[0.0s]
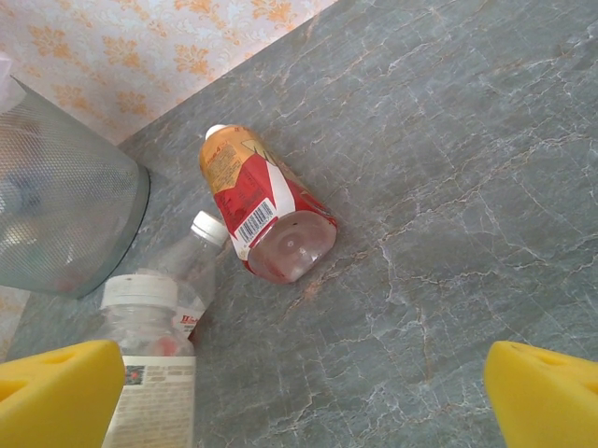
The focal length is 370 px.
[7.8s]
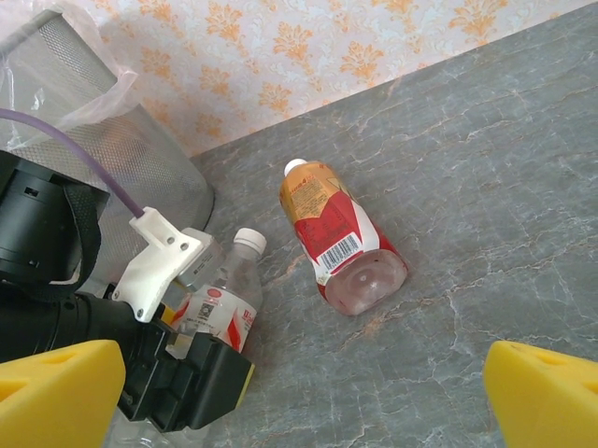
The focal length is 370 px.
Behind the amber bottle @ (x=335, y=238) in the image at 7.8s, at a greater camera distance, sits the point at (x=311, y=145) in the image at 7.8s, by 21.7 centimetres.
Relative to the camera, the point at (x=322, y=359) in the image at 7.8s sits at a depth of 29.0 centimetres.
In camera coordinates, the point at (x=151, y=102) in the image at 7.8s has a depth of 61.4 centimetres.
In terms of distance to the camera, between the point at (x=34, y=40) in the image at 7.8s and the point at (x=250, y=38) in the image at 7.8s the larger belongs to the point at (x=250, y=38) in the image at 7.8s.
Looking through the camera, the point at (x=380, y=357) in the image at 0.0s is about 22.1 centimetres away.
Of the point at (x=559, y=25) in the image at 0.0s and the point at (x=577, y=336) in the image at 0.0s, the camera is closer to the point at (x=577, y=336) in the image at 0.0s.
